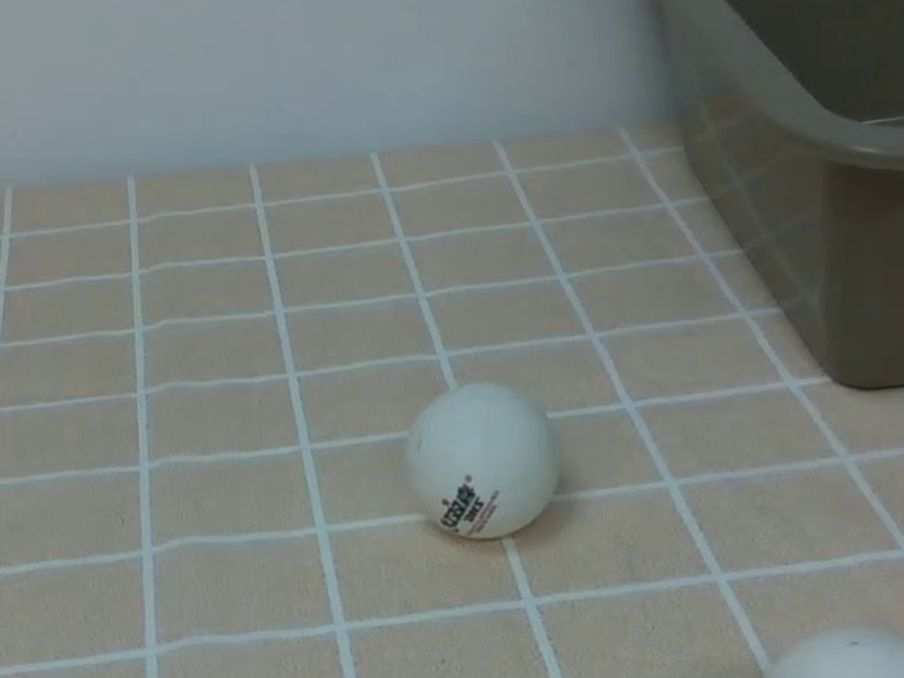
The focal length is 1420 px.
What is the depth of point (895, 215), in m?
0.358
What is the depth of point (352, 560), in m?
0.375
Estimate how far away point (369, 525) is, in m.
0.386
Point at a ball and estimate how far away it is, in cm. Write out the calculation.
Position in the image: (483, 437)
Opposite edges: (448, 391), (517, 528)
Span in the image = √((517 − 448)² + (528 − 391)²) = 153 px
Real span ≈ 3.9 cm
Distance from the camera = focal length × real span / span in the image = 1420 × 3.9 / 153 = 36.2 cm
